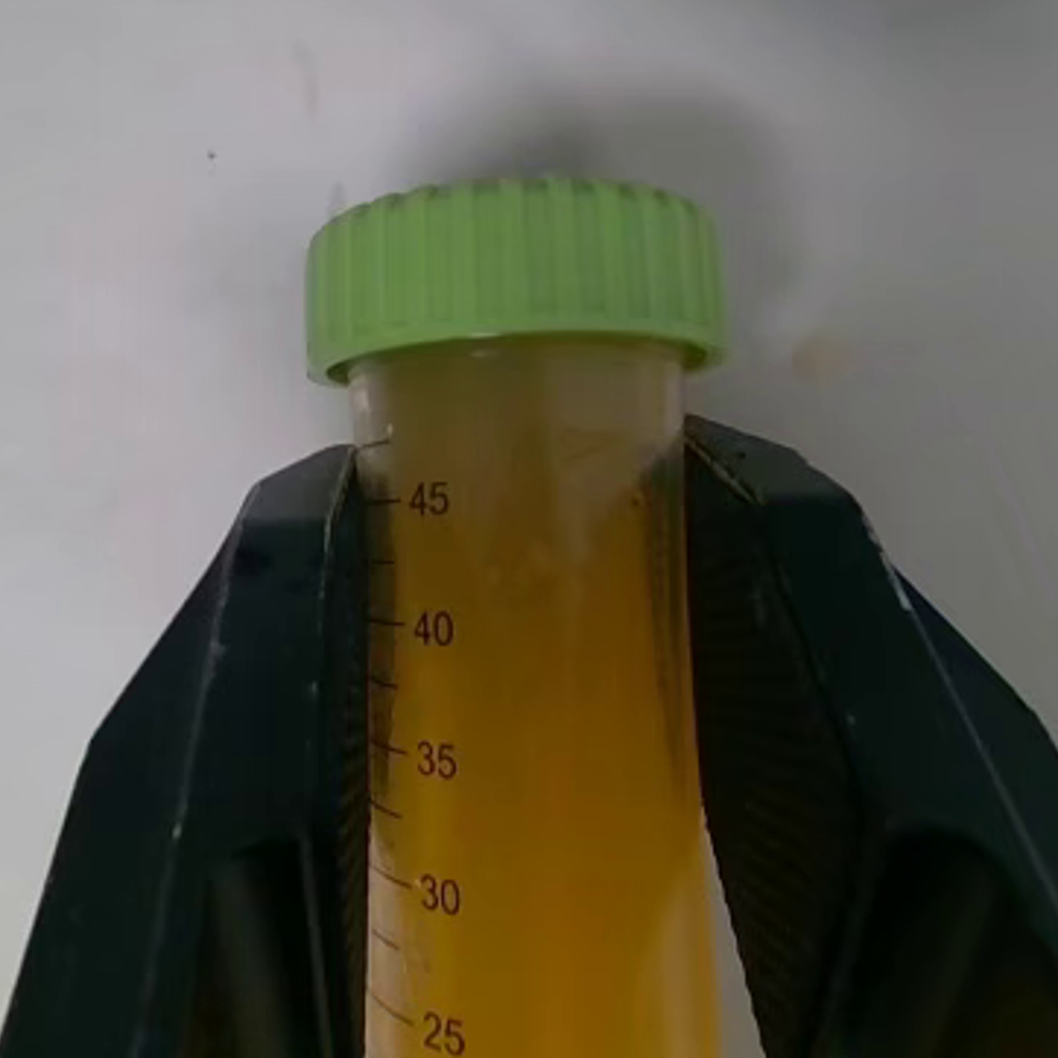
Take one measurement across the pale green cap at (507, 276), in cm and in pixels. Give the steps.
Real size ≈ 3.3 cm
Opposite edges: (308, 285), (717, 268)
Apparent size = √((717 − 308)² + (285 − 268)²) = 409 px
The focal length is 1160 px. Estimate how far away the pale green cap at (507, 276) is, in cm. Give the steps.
Depth = focal length × real size / apparent size = 1160 × 3.3 / 409 = 9.4 cm
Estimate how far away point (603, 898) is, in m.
0.083
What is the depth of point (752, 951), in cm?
7.7
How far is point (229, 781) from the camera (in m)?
0.062
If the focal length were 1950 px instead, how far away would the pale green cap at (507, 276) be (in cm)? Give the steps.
Depth = focal length × real size / apparent size = 1950 × 3.3 / 409 = 15.7 cm
